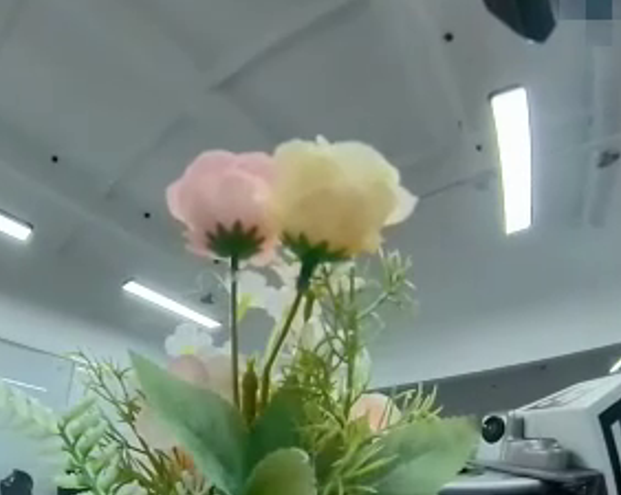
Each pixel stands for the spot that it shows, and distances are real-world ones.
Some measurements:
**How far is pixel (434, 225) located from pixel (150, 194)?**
10.0 ft

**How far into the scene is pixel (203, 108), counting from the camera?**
8.6 ft

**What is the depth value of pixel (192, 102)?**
8.4 ft

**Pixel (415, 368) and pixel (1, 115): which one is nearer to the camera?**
pixel (1, 115)

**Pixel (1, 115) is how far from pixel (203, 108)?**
5.6 ft

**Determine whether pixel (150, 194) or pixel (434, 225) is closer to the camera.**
pixel (150, 194)

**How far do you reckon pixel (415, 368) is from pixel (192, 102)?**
10.9 ft

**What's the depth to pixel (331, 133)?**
9.7 ft

